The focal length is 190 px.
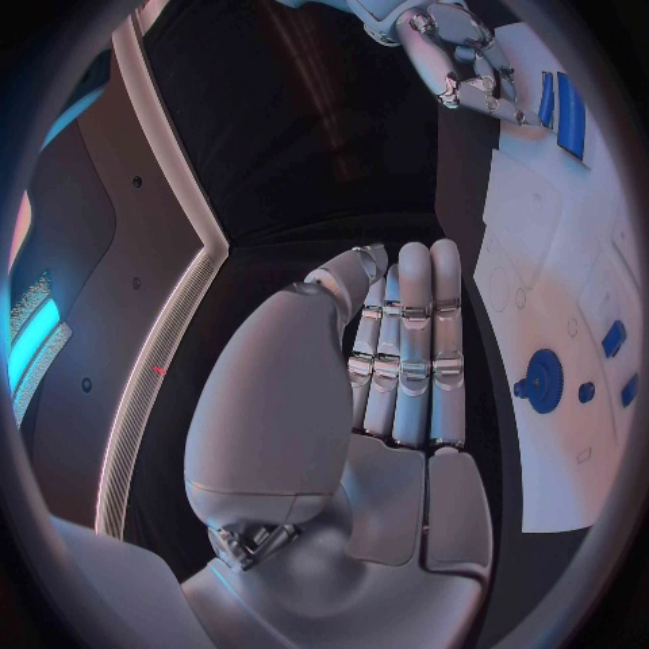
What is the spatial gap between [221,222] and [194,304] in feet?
3.280

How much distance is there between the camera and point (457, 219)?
1.185ft

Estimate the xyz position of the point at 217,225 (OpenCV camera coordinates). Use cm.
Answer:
(-148.3, -108.7, 209.0)

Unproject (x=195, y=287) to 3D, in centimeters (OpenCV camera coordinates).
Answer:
(-152.0, -35.7, 179.7)

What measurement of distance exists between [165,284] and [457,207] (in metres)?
2.386

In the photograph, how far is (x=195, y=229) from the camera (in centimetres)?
184.0

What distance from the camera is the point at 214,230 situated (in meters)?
2.060

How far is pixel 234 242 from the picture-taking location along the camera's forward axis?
7.127 ft

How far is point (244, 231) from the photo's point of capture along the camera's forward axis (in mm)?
2040

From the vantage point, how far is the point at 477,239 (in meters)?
0.277

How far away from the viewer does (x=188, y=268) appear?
176.9cm

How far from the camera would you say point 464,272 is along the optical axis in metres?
0.350

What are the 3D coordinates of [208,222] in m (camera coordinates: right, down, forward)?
(-1.555, -1.090, 1.994)

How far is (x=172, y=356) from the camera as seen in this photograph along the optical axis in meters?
1.518
